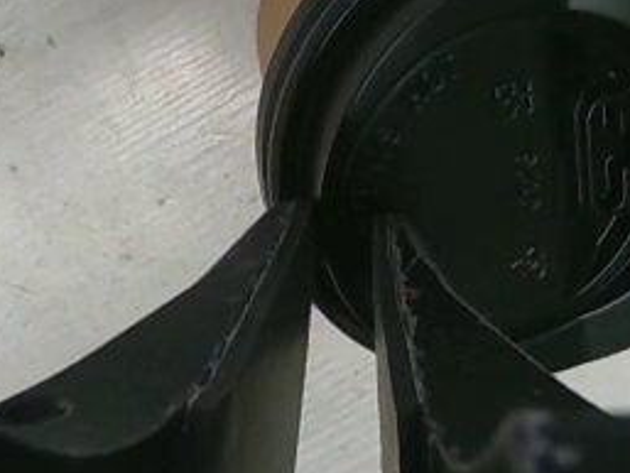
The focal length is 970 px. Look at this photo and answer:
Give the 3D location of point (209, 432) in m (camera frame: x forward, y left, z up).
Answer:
(0.076, 0.008, -0.015)

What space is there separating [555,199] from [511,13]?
3.4 cm

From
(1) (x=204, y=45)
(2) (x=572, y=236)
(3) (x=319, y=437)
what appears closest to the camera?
(2) (x=572, y=236)

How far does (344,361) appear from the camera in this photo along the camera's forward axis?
28.6cm

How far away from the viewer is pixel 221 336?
0.096 m

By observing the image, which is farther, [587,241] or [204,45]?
[204,45]

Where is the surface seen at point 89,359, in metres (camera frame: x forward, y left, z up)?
(0.092, 0.021, -0.011)

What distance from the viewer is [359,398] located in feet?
0.962

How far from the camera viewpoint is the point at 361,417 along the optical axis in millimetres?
297

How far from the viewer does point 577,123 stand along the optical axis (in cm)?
14.8

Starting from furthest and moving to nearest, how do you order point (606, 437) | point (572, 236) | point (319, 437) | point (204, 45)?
point (319, 437), point (204, 45), point (572, 236), point (606, 437)

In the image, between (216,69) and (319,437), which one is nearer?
(216,69)

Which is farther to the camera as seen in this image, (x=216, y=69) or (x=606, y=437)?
(x=216, y=69)

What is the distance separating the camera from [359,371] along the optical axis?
0.289m

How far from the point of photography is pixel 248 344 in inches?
3.73

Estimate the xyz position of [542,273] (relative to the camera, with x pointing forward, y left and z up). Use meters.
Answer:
(0.160, -0.038, -0.006)

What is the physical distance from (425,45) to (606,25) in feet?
0.093

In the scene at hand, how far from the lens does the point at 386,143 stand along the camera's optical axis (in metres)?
0.142

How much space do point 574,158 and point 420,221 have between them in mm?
27

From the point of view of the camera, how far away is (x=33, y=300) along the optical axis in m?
0.254

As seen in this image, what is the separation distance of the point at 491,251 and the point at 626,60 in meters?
0.037

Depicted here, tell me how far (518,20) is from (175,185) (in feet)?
0.427
